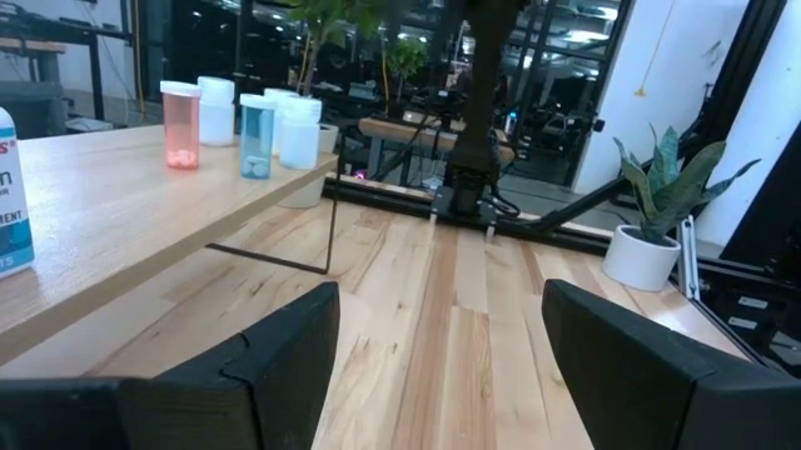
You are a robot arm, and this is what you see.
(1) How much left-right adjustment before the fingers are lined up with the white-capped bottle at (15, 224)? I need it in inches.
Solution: left 6.0 inches
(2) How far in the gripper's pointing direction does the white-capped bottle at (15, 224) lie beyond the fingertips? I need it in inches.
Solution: 1.6 inches
